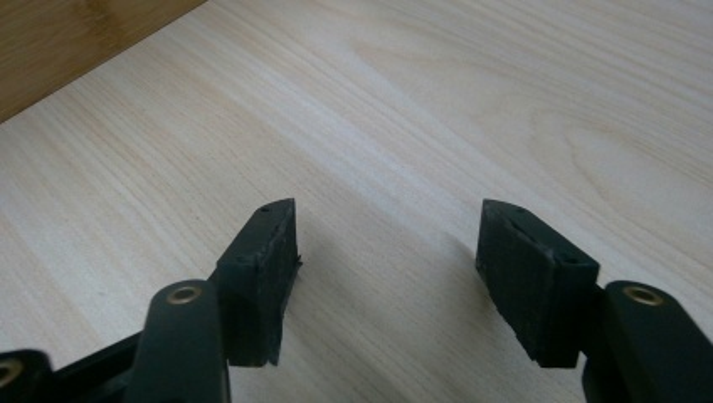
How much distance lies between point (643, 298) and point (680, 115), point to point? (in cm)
Close to 11.5 centimetres.

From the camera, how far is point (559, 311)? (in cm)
The depth is 6.5 centimetres.

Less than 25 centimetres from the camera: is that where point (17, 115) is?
yes

